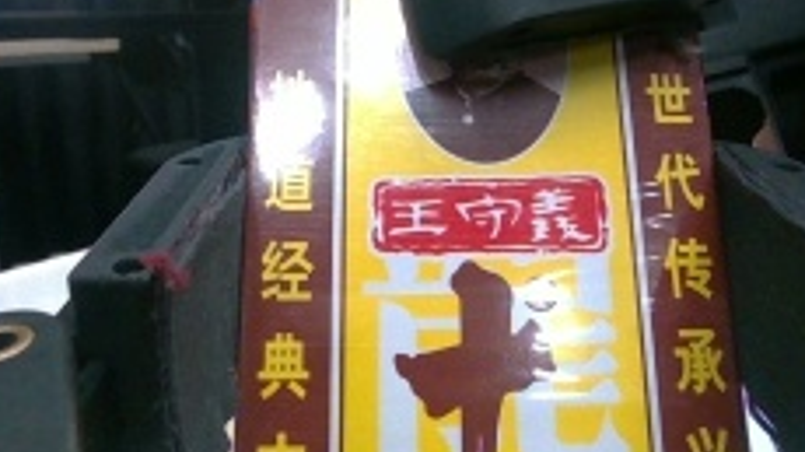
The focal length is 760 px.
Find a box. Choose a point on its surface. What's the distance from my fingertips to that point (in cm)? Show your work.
Where the fingertips would meet: pixel (474, 222), depth ≈ 11.4 cm
Box: pixel (488, 425), depth ≈ 7.8 cm
Ahead = object depth − fingertip depth = 7.8 − 11.4 = -3.6 cm
Right of the fingertips ≈ -0.2 cm
Down from the fingertips ≈ 1.8 cm
Total distance = √(ahead² + right² + down²) = √((-3.6)² + (-0.2)² + 1.8²) = 4.0 cm
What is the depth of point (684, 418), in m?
0.080
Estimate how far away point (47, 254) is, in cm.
239.5
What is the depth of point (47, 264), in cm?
34.1
